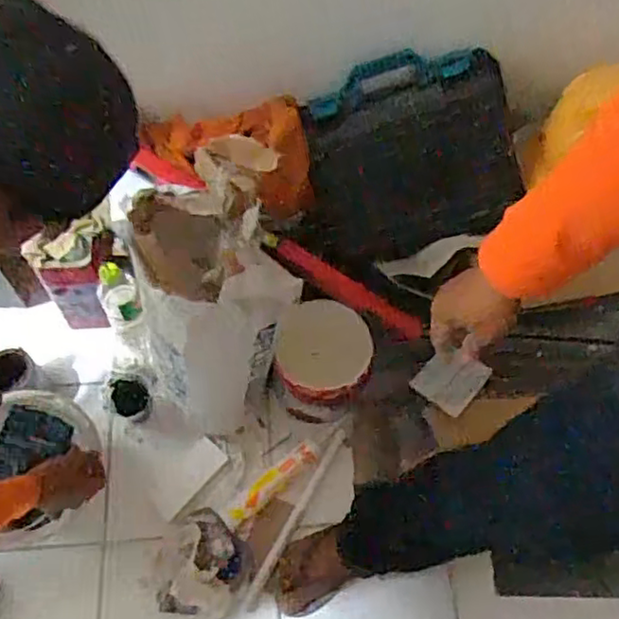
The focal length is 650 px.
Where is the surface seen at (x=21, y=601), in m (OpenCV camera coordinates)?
(-0.459, 0.465, 1.039)

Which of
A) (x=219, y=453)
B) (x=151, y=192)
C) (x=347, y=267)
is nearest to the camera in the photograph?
(x=151, y=192)

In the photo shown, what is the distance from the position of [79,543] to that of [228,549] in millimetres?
250

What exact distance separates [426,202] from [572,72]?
0.908ft

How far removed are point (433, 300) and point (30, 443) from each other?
2.124ft

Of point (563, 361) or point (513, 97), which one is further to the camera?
point (563, 361)

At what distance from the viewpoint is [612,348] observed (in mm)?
1065

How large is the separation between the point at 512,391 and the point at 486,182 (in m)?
0.351

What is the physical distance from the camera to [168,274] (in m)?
0.947

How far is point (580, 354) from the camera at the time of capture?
1.070 metres

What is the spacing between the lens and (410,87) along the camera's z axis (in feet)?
2.980

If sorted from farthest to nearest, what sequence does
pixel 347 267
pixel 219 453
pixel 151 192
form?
pixel 219 453
pixel 347 267
pixel 151 192

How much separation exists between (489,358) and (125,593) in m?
0.711

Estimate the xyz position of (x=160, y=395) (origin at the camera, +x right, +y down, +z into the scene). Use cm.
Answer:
(-26.3, 15.1, 114.9)

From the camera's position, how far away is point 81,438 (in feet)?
3.328

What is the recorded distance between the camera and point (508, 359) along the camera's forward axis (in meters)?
1.079

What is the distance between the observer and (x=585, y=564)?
1.110 m

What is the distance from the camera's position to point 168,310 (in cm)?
89.2

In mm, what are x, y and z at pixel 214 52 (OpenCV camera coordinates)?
(-136, -366, 929)

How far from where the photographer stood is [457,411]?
1.100m

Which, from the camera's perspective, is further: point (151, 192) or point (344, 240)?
point (344, 240)

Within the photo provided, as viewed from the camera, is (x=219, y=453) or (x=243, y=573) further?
(x=219, y=453)

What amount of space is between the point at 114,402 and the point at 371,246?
516 mm
